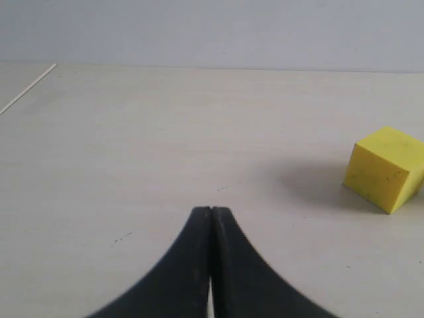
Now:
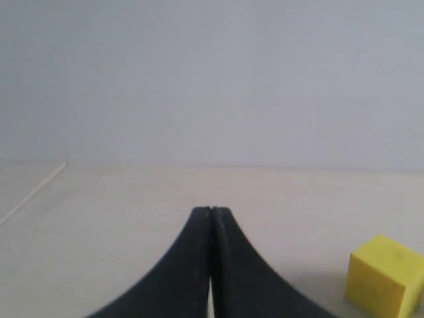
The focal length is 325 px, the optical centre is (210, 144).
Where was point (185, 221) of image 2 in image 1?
[183, 120]
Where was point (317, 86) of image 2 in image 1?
out of view
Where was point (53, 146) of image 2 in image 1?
[38, 45]
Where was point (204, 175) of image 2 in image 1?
[202, 75]
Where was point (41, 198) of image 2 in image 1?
[32, 98]
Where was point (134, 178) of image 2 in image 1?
[129, 79]
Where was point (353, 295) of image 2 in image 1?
[352, 183]
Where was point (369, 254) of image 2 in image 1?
[373, 143]
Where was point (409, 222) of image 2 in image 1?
[415, 117]
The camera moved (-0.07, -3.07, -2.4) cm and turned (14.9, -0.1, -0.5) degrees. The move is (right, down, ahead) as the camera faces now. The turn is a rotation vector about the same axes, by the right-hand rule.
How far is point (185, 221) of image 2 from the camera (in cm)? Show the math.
In image 1: (183, 120)
Lens distortion: small
Corrected for the turn = (183, 120) rotated by (-14.9, 0.1, 0.5) degrees = (183, 205)
Shift in y = 205 - 221 = -16 px
Pixels from centre = 205 - 144 = 61 px
Depth = (focal length * move down - pixels from centre * move ahead) / shift = (325 * (-3.07) - 61 * (-2.4)) / (-16) = (-997.75 - (-146.4)) / (-16) = -851.35 / (-16) = 53.2 cm
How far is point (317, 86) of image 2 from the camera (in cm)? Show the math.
In image 1: out of view, so can't triangulate
Depth ~ 63.4 cm
